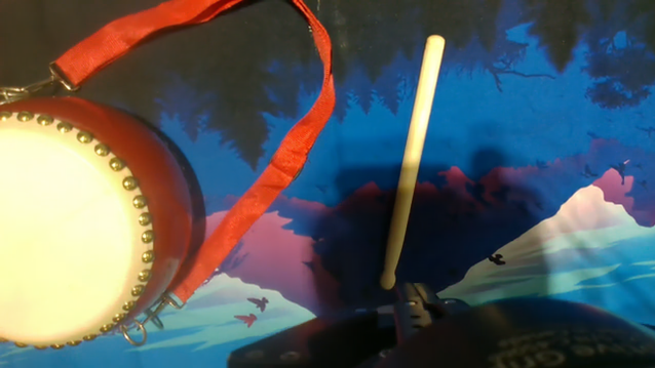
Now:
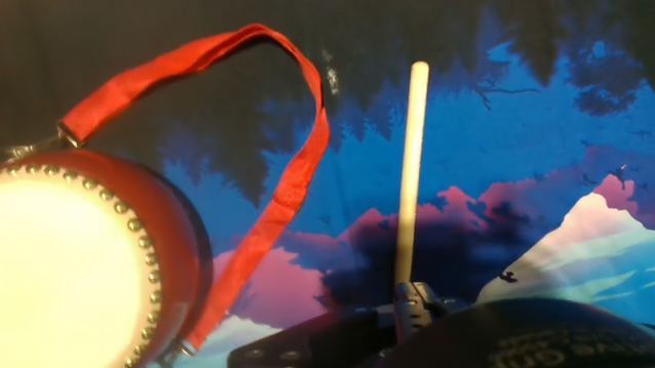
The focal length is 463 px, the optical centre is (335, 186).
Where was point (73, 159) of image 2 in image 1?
[67, 108]
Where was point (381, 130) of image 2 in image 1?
[388, 103]
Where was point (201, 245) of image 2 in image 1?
[195, 203]
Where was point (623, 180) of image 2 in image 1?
[624, 175]
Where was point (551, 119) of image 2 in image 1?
[562, 107]
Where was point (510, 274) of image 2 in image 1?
[499, 256]
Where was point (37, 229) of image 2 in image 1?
[29, 179]
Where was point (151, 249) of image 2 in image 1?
[145, 209]
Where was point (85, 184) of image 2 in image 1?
[80, 137]
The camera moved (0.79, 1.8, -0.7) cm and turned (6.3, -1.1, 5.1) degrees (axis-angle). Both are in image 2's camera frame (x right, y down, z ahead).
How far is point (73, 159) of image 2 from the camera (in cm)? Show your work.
Match in image 1: (67, 108)
Lens distortion: small
Without the rotation = (67, 108) rotated by (-6.3, 1.1, -5.1) degrees = (78, 183)
Disparity in y = 183 − 159 = 24 px
Pixels from centre = 183 − 186 = -3 px
Depth = (focal length × move down − pixels from centre × move ahead) / disparity = (463 × 1.8 − (-3) × (-0.7)) / 24 = (833.4 − 2.1) / 24 = 831.3 / 24 = 34.6 cm
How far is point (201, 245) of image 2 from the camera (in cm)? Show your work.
Match in image 1: (195, 203)
Lens distortion: small
Without the rotation = (195, 203) rotated by (-6.3, 1.1, -5.1) degrees = (207, 266)
Disparity in y = 266 − 245 = 21 px
Pixels from centre = 266 − 186 = 80 px
Depth = (focal length × move down − pixels from centre × move ahead) / disparity = (463 × 1.8 − 80 × (-0.7)) / 21 = (833.4 − (-56)) / 21 = 889.4 / 21 = 42.4 cm
